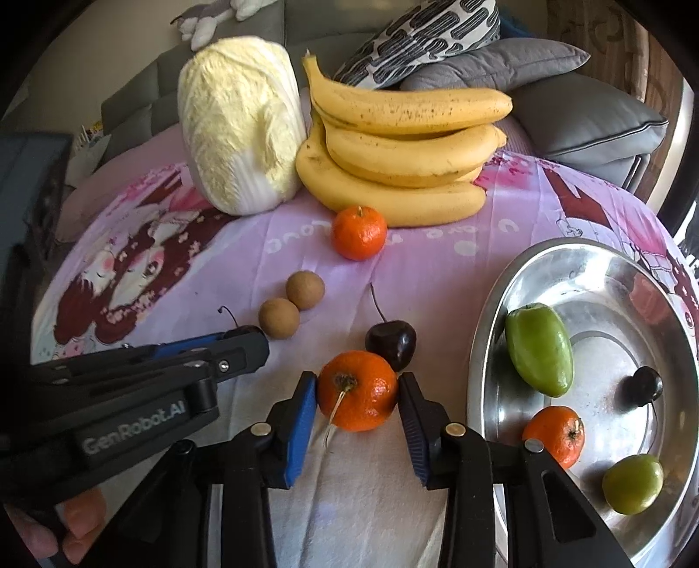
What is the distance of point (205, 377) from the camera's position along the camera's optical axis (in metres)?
0.06

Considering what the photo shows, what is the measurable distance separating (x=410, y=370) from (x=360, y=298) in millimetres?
58

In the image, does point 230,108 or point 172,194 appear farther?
point 172,194

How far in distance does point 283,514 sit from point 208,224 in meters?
0.27

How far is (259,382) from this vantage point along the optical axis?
0.15 m

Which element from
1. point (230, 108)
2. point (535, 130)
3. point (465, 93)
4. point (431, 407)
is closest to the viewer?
point (431, 407)

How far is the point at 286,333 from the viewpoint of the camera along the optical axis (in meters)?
0.16

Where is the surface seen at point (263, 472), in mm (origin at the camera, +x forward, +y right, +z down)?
(65, -27, 48)

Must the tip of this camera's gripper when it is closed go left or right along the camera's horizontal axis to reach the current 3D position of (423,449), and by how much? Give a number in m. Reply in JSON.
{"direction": "right", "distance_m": 0.020}

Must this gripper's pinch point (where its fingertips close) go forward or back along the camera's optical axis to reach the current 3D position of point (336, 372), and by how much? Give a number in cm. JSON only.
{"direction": "back", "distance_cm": 1.9}

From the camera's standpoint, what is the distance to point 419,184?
0.627 ft

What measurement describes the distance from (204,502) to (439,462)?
0.240ft

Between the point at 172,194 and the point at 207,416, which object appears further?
the point at 172,194

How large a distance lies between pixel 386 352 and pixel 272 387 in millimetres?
69

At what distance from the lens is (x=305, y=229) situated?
213 mm

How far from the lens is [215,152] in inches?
6.29

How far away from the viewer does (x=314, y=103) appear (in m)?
0.17

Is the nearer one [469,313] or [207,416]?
[207,416]

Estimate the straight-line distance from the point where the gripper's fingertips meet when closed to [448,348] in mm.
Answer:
58

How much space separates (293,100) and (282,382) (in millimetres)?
205

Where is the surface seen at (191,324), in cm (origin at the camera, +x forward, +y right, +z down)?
(17.8, -12.4, 1.2)

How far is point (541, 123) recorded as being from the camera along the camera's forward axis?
0.942 feet

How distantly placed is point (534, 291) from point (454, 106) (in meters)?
0.15

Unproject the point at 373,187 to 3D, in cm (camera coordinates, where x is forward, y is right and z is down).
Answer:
(19.7, 1.5, -9.5)

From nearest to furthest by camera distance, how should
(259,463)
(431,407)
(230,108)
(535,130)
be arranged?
(259,463) < (431,407) < (230,108) < (535,130)

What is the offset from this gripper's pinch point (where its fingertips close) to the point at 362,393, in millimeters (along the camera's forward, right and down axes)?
(-25, 2, -3)

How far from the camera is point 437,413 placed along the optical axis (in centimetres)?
8.6
